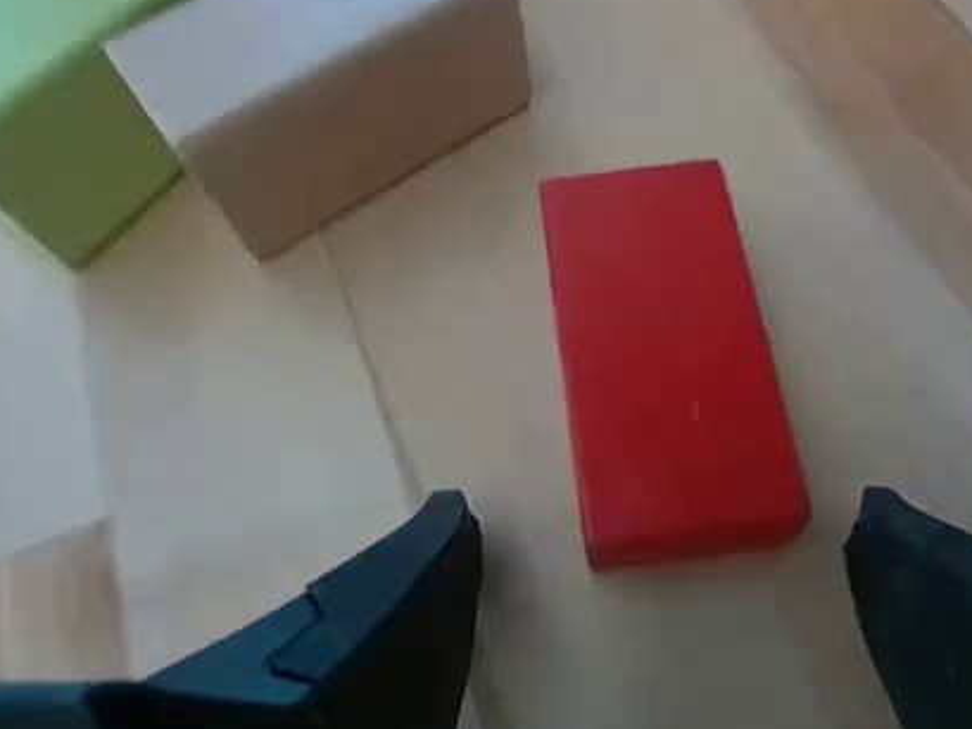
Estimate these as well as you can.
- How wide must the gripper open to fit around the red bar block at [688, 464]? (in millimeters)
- I'd estimate 29 millimeters.
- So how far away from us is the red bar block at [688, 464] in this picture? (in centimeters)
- 10.2 centimeters.
